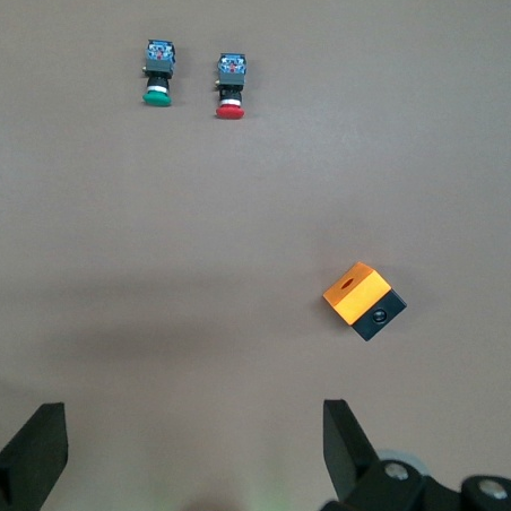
Taken left-right from the claw, the orange-and-black plastic box at column 364, row 300 is located 0.20 metres to the right.
Along where the gripper points, the separation between its tips and the orange-and-black plastic box at column 364, row 300 is 0.39 metres.
